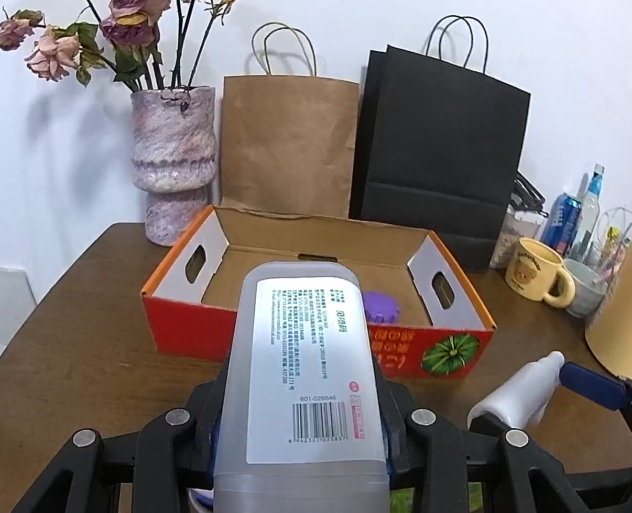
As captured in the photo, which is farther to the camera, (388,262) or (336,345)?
(388,262)

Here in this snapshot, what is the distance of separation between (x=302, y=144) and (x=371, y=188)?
0.118 meters

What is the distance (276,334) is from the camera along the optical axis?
0.258ft

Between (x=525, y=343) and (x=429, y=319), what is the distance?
0.482 ft

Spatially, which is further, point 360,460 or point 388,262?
point 388,262

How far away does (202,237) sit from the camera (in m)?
0.383

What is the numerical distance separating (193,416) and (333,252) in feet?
1.349

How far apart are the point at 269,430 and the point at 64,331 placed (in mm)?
343

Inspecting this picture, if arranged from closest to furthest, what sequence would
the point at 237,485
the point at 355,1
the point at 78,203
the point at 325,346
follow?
the point at 237,485, the point at 325,346, the point at 355,1, the point at 78,203

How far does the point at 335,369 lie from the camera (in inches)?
2.88

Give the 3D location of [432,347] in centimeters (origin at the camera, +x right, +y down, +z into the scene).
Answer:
(10.6, 8.1, 27.1)

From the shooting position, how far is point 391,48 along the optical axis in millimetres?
356

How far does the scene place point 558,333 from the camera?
381 millimetres

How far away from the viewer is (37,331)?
258 mm

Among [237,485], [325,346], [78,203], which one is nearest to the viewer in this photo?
[237,485]

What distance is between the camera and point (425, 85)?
379 millimetres

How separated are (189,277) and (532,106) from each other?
2.202 ft

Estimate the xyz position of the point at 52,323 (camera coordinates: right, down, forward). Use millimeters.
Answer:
(-303, 74, 275)

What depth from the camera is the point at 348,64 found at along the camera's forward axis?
17.63 inches

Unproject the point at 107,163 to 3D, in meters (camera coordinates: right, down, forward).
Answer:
(-0.378, -0.176, 0.484)

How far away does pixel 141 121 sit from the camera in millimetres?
354

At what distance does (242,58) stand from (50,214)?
0.507 metres
